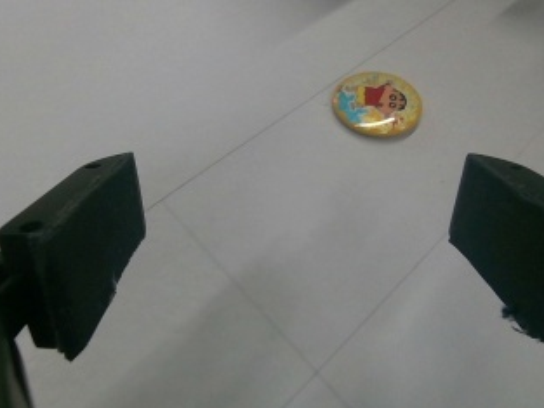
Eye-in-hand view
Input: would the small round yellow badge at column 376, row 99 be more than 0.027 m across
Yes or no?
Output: Yes.
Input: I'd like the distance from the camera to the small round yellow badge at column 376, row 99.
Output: 186 mm.
